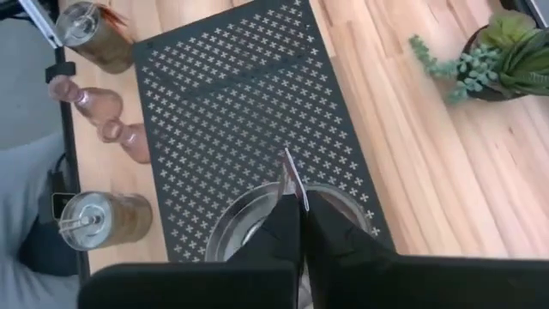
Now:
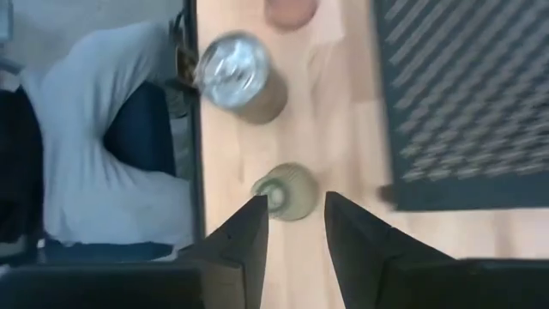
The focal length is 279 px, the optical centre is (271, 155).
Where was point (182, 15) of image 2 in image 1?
[63, 158]
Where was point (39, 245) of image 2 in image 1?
out of view
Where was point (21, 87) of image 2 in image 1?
out of view
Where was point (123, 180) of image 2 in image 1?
[37, 293]
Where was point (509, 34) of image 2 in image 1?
[228, 199]
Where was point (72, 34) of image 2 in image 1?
out of view
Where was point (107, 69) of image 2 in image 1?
[17, 185]
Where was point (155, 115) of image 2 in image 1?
hidden
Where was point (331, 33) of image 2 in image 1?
hidden
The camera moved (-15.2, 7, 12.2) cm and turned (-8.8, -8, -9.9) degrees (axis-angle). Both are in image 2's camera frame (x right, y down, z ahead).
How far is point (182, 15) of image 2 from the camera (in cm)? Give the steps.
Same point in image 1: (63, 158)
Lens distortion: small
With the camera's turn undone = (63, 158) rotated by (8.8, 8, 9.9) degrees = (121, 86)
Parallax in y = 86 - 15 = 71 px
Pixels from centre = 86 - 155 = -69 px
Depth = (focal length · move down - pixels from centre · move ahead) / parallax = (279 · 7 - (-69) · 12.2) / 71 = (1953 - (-841.8)) / 71 = 2794.8 / 71 = 39.4 cm
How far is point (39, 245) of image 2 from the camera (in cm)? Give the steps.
Same point in image 1: out of view, so can't triangulate
Depth ≈ 70.4 cm
